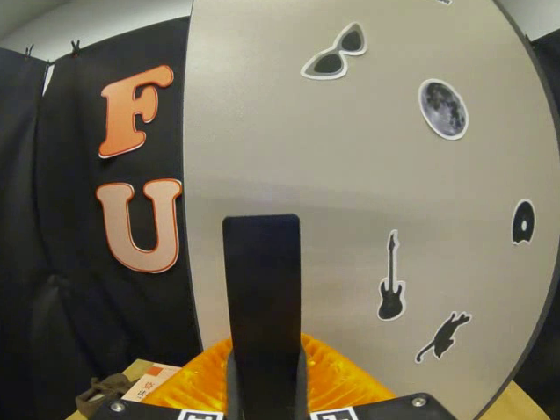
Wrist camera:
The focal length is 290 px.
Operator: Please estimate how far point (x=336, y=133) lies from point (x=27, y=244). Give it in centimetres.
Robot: Straight line: 111.4 centimetres.
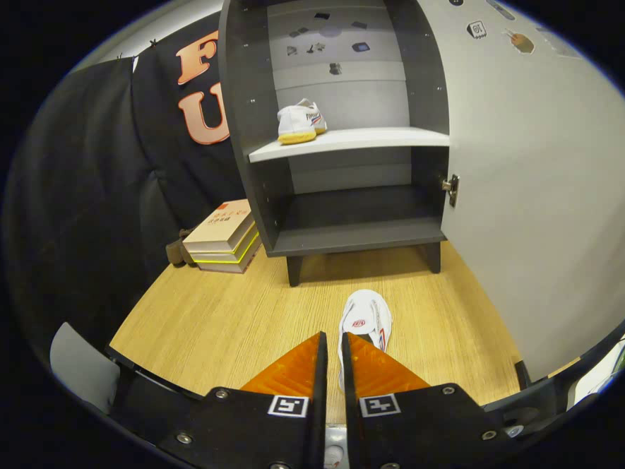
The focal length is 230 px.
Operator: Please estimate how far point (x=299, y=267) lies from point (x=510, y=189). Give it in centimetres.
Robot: Straight line: 43.2 centimetres.
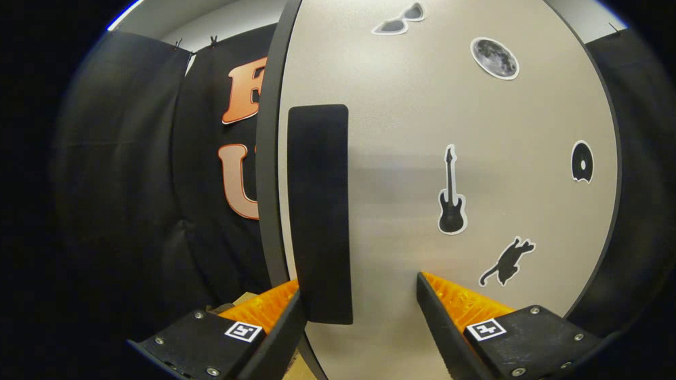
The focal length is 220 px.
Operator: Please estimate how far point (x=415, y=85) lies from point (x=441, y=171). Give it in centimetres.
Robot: Straight line: 7.3 centimetres.
